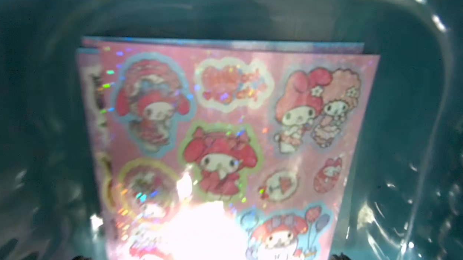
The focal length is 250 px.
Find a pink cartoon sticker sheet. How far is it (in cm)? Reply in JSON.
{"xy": [234, 127], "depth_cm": 8.4}
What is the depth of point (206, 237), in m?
0.10
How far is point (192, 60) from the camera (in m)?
0.07
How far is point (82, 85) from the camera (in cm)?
7.9
